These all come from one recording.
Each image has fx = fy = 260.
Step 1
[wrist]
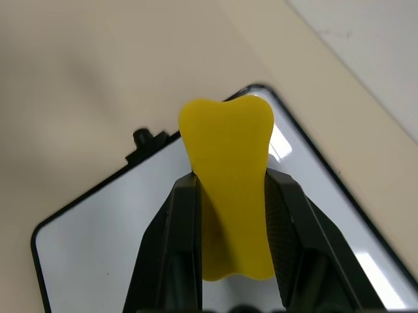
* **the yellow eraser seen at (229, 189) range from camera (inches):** 3.7
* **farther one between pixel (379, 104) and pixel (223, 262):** pixel (379, 104)
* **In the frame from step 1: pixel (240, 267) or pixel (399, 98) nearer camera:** pixel (240, 267)
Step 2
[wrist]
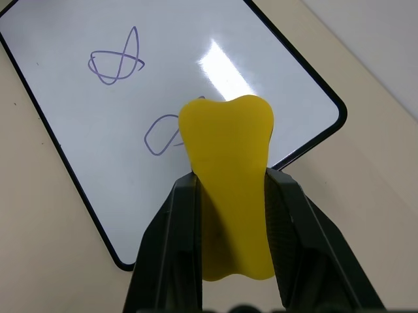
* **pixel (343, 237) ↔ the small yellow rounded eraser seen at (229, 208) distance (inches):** 1.6
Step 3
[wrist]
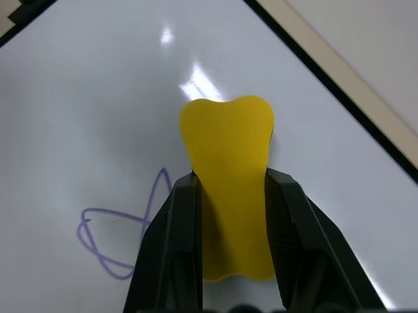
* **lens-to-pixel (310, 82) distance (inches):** 4.6
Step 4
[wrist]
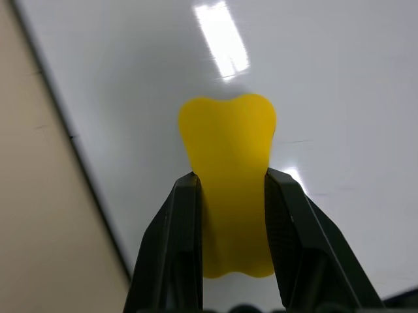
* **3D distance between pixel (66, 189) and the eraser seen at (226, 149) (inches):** 2.8
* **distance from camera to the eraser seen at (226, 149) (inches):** 3.5
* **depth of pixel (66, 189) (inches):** 4.3
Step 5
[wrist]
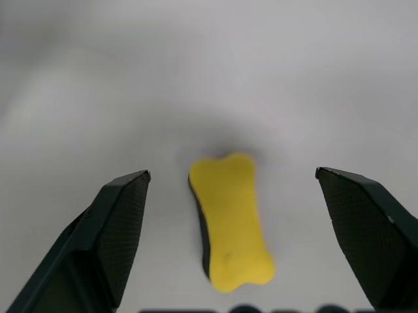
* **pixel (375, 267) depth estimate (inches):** 2.7
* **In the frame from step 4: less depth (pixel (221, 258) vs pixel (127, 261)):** pixel (221, 258)
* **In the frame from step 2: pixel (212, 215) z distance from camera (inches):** 3.7
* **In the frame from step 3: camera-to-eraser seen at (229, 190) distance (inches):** 3.7
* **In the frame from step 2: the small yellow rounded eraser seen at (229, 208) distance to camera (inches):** 3.7
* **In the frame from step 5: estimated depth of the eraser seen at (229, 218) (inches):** 5.6
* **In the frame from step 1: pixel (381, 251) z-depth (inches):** 4.5
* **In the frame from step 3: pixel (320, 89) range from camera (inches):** 4.5
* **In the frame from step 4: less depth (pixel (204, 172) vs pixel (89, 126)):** pixel (204, 172)
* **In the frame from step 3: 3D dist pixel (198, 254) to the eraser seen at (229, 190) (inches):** 1.2
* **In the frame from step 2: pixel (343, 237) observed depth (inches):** 2.5
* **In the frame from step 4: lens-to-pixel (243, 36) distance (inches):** 4.3
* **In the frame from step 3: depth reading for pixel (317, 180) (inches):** 4.4
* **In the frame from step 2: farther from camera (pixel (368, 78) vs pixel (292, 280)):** pixel (368, 78)
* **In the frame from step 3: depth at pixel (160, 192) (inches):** 4.7
